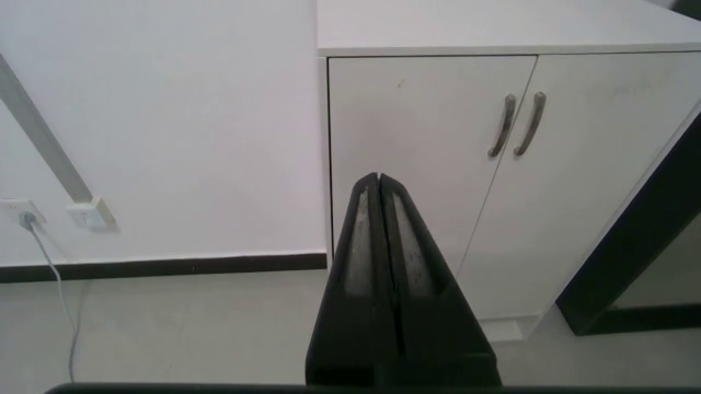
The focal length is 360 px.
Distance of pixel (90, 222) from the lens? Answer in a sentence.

It's 34.0 inches away.

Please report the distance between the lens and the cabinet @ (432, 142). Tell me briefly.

18.5 inches or so.

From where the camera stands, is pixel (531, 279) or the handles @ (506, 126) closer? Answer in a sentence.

The handles @ (506, 126) are closer to the camera.

